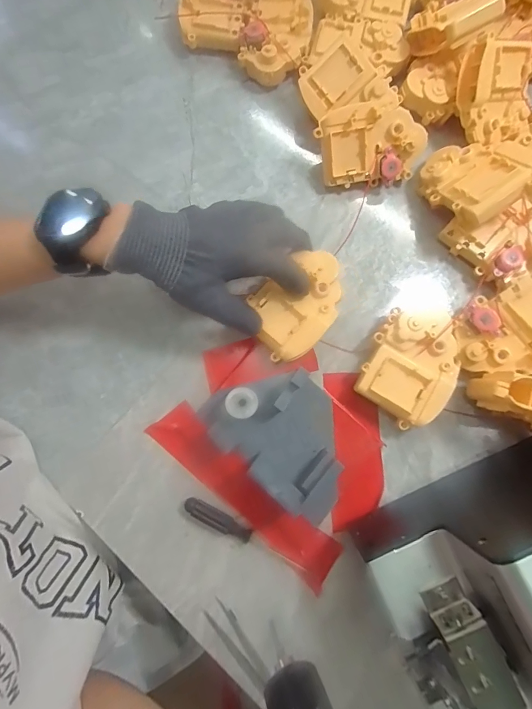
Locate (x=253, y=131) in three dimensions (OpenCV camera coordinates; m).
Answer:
(-0.013, -0.241, 0.388)

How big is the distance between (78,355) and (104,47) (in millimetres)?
355

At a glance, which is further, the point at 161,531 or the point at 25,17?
the point at 25,17

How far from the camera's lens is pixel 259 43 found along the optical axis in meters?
0.363

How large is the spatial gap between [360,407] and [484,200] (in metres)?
0.206

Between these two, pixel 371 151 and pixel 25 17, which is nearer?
pixel 371 151

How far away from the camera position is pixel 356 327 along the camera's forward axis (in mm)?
363

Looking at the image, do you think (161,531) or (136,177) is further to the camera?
(136,177)

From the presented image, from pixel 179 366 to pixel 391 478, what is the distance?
211mm

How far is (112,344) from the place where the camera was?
0.364 metres

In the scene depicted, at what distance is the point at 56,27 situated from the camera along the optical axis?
40.5cm

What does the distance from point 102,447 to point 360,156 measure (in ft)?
1.185

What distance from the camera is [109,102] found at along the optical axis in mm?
394

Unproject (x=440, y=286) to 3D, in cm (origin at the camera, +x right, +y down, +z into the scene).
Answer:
(16.8, -6.8, 36.8)

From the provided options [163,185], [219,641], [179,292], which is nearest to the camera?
[179,292]

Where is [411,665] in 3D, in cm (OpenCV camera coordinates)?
(9.1, 19.2, 26.4)

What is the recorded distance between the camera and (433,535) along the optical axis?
10.42 inches

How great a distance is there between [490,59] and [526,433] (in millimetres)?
332

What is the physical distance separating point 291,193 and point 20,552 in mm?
373

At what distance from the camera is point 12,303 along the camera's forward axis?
36.7 centimetres

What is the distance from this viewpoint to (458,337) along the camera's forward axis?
0.337 metres

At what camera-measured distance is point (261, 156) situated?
1.272ft

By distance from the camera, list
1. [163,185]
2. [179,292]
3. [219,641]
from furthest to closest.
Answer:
[163,185] → [219,641] → [179,292]
